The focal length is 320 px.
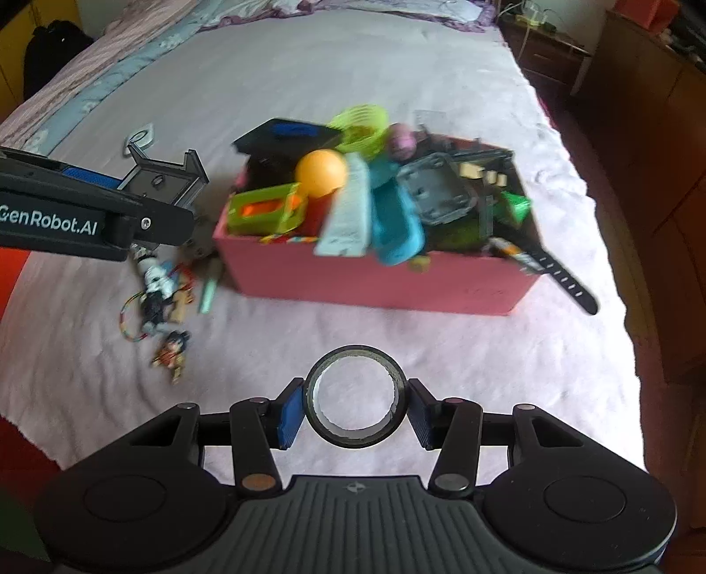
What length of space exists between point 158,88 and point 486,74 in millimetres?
849

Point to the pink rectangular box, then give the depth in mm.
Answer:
[375, 278], 271 mm

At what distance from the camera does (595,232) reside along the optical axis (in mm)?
381

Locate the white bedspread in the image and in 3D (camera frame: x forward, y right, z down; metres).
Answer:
[309, 79], at (0.558, -0.095, -0.473)

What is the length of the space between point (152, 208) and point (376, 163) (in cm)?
22.6

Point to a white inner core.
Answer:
(355, 395)

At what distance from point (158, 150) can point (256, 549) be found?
60.9cm

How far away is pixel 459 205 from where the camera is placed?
218 mm

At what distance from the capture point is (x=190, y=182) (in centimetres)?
14.1

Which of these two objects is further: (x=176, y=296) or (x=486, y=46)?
(x=486, y=46)

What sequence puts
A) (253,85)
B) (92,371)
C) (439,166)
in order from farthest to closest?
(253,85) → (92,371) → (439,166)

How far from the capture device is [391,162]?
0.271 meters

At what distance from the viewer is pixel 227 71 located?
23.93 inches

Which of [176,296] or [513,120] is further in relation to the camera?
[513,120]

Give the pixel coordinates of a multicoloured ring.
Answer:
(128, 322)

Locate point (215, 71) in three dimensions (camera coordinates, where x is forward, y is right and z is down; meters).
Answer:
(0.617, -0.354, -0.600)

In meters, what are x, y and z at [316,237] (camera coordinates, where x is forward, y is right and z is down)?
(0.237, -0.029, -0.052)

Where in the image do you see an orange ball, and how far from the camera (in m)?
(321,172), 0.231 m

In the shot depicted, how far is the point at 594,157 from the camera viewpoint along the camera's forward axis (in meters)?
1.208

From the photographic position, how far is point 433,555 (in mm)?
38

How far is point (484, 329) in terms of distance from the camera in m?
0.304

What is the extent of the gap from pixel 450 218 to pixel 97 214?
0.208 m
